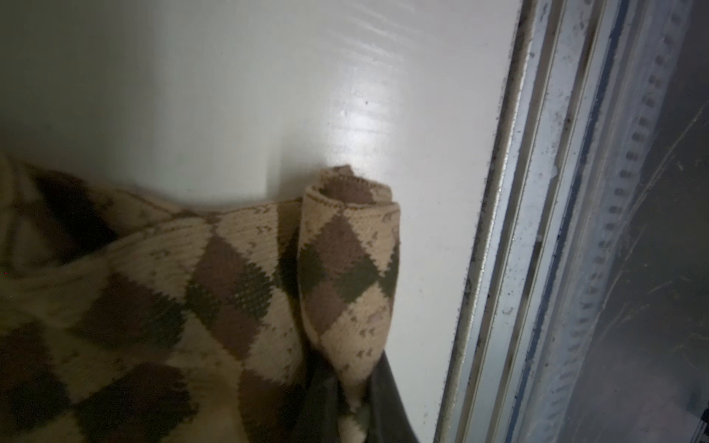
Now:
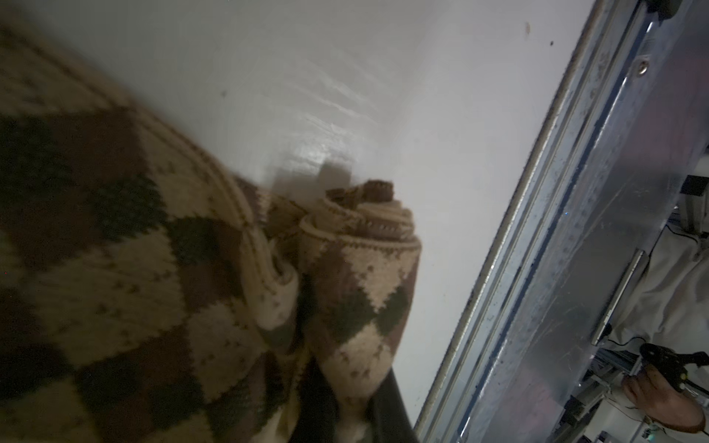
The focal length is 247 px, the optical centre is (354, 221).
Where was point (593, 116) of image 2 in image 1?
[601, 27]
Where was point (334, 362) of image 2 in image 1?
moved
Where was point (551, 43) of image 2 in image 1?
out of view
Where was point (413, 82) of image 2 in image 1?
[275, 59]
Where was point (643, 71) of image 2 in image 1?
out of view
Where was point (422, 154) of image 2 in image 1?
[320, 134]
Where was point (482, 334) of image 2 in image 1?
[500, 332]
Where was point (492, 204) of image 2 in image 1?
[458, 172]
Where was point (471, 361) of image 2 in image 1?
[494, 366]
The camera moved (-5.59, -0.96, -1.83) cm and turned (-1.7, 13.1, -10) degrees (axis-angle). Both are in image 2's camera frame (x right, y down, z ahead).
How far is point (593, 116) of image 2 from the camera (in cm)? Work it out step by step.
Same point in image 1: (601, 27)
Lens distortion: small, but non-square pixels can throw off triangulation
Depth by eye: about 17.4 cm
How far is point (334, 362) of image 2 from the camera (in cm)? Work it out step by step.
Same point in image 1: it moved, so can't triangulate
Depth by eye: about 6.4 cm
